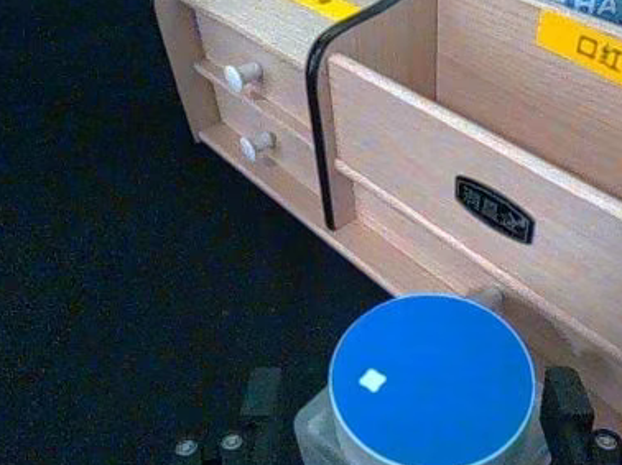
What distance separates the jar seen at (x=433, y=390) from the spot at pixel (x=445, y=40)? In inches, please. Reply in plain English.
Around 5.8 inches.
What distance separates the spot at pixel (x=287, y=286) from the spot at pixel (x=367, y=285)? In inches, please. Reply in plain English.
Around 1.3 inches.
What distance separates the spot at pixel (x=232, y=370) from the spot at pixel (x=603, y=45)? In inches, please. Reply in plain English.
Around 6.7 inches.
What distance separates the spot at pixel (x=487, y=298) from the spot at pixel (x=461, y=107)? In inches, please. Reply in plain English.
Around 3.4 inches.
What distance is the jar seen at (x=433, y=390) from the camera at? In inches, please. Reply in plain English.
Around 6.6 inches.
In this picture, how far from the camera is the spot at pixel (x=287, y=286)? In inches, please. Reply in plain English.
It's 10.7 inches away.
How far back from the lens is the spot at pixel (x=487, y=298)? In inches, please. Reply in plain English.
Approximately 8.8 inches.
